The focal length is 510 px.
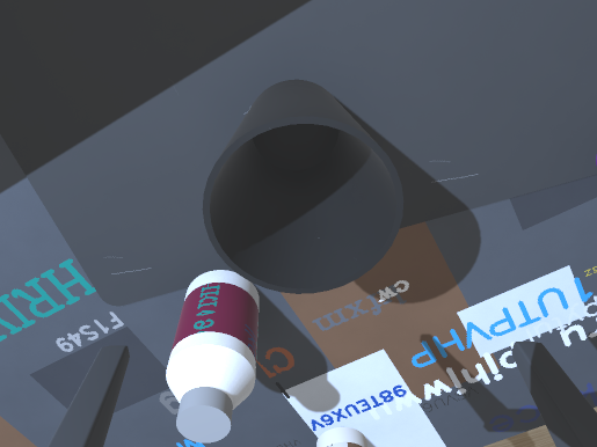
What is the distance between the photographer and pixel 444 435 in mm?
459

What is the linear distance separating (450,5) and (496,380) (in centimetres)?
29.6

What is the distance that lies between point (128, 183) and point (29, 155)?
0.063 m

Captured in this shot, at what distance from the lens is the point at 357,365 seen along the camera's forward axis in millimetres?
415

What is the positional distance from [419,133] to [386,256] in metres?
0.091

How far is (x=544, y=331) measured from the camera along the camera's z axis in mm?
403

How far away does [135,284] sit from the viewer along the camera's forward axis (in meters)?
0.368

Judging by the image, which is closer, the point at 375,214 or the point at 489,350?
the point at 375,214

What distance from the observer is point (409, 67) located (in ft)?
0.984

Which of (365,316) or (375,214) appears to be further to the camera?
(365,316)

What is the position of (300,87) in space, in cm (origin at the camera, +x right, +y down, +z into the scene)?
(0.1, -7.2, 27.0)

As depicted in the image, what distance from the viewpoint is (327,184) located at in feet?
0.983

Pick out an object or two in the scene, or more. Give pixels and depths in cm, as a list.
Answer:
- bottle (213, 353): 29.6 cm
- cup (301, 193): 30.2 cm

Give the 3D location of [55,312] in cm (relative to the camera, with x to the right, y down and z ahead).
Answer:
(-18.2, 6.6, 37.9)

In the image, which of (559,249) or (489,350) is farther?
(489,350)

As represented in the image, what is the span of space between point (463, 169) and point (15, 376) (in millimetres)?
378

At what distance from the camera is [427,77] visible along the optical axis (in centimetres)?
30.3

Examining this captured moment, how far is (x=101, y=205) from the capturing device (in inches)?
13.24
